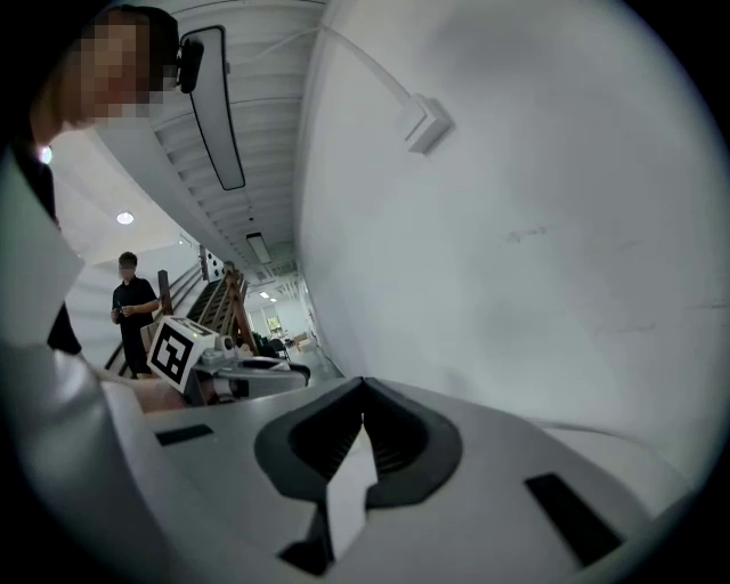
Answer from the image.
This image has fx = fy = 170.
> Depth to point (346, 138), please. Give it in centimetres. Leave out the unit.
51.0
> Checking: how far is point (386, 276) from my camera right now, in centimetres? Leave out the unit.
55.9
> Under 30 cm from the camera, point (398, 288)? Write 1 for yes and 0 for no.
0
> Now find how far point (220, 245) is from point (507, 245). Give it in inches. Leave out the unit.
119.1
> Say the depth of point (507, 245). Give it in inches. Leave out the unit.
8.4
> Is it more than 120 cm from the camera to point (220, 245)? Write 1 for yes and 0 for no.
1
